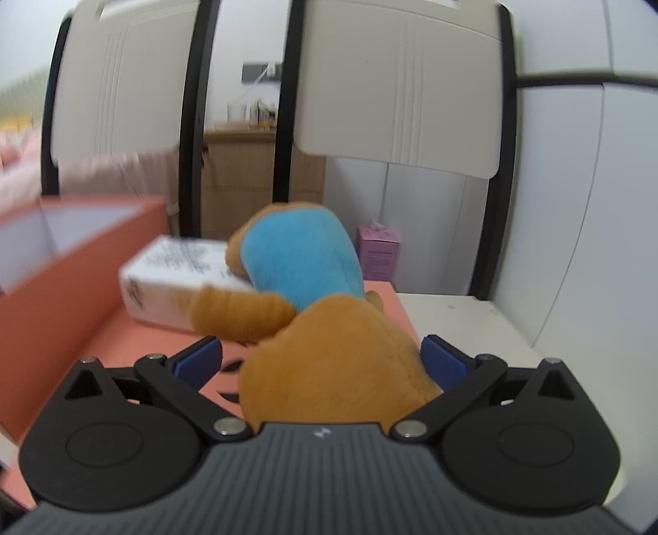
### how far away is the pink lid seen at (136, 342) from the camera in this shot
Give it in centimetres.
22.6 cm

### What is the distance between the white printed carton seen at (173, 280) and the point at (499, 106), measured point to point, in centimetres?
46.0 cm

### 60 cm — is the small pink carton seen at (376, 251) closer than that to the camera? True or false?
false

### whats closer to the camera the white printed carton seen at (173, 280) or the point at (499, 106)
the white printed carton seen at (173, 280)

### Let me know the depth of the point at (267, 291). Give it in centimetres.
17.6 cm

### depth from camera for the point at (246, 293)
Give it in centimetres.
16.9 cm

